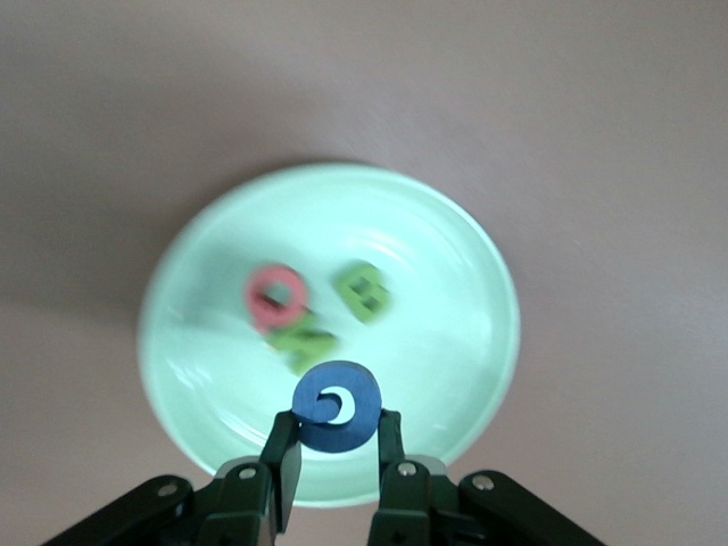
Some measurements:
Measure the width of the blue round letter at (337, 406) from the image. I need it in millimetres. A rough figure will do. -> About 30 millimeters across.
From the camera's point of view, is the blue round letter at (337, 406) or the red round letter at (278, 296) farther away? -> I think the red round letter.
